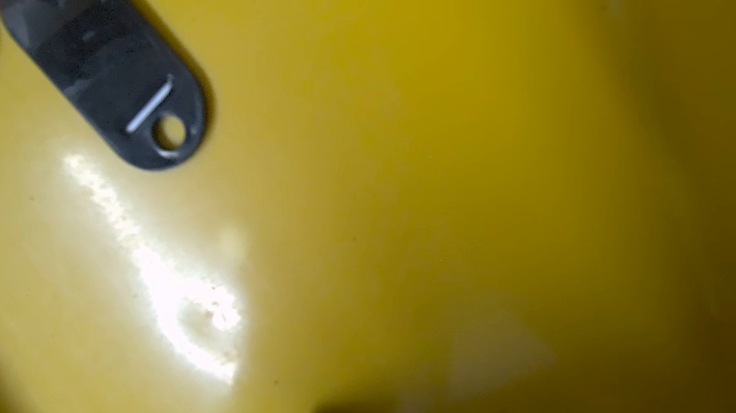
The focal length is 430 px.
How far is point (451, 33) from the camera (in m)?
0.08
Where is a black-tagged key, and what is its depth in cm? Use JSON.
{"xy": [73, 21], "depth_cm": 8.4}
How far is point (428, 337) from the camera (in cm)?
9.3
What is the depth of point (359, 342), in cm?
9.4
